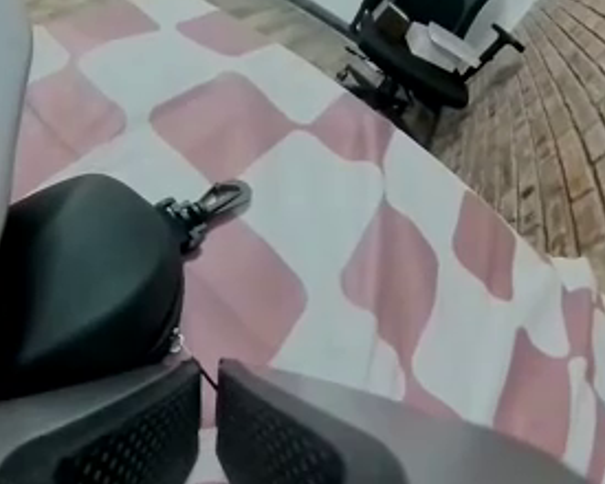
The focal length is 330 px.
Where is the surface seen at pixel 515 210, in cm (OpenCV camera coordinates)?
(46.3, -5.8, 69.3)

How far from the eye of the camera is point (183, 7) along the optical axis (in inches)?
9.05

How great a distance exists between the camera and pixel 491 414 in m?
0.179

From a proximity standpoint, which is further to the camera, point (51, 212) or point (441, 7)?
point (441, 7)

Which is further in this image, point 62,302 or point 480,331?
point 480,331

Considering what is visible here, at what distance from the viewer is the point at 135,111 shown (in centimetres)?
15.9

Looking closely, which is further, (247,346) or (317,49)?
(317,49)

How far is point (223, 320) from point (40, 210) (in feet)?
0.278

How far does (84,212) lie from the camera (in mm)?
81

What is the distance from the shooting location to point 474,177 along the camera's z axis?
996mm

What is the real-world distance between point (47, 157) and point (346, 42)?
6.885 ft

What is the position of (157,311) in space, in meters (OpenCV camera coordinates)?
(-0.041, 0.021, 0.091)

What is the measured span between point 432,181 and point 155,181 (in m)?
0.203

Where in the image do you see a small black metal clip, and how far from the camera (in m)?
(210, 210), 0.150 m

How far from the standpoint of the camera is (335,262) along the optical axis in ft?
0.565

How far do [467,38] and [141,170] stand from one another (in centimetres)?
186.8

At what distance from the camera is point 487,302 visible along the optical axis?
0.721 feet

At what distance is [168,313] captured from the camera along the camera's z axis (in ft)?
0.320

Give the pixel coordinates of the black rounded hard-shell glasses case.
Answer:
(73, 271)
